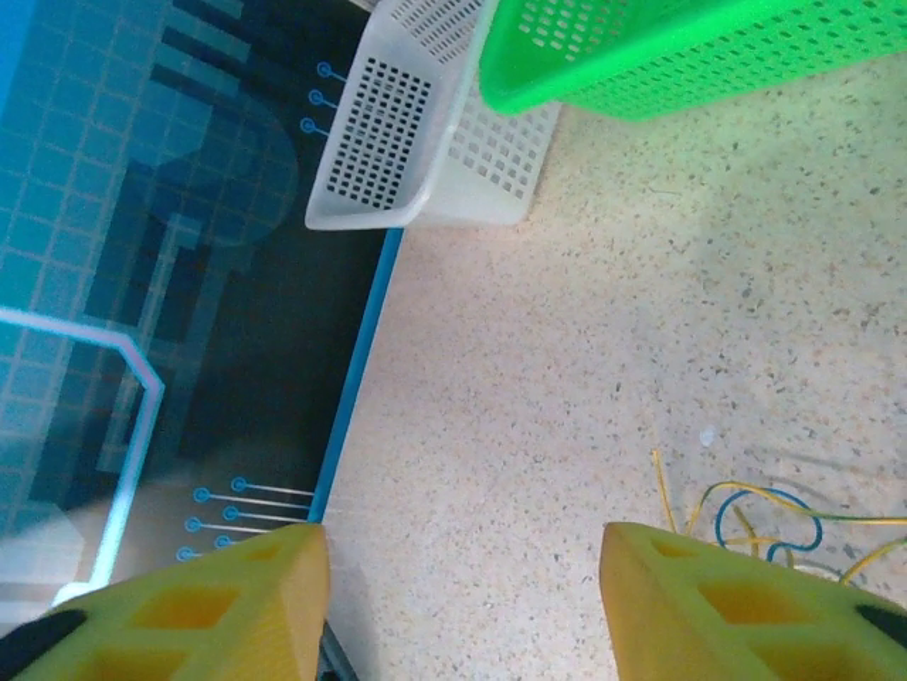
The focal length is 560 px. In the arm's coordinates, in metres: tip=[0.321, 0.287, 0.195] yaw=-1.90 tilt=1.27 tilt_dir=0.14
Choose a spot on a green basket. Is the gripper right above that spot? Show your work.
Green basket: pixel (634, 60)
Where the gripper would land: right of the image
Offset right in the image ≈ 0.013 m, ignoring height (the point only appears left of the landing spot because of the viewpoint)
Offset up in the image ≈ 0.199 m
Image right, in the arm's axes = (cos(yaw), sin(yaw)) = (cos(-1.90), sin(-1.90)) = (-0.323, -0.946)
Image up, in the arm's axes = (-sin(yaw), cos(yaw)) = (0.946, -0.323)
Move = offset right × image right + offset up × image up = 0.013 × (-0.323, -0.946) + 0.199 × (0.946, -0.323) = (0.184, -0.077) m
Goal = tip + move = (0.321, 0.287) + (0.184, -0.077) = (0.505, 0.210) m
Length of the move = √(0.184² + (-0.077)²) = 0.199 m
Lined up (within 0.02 m)? 0.199 ≥ 0.02, so no
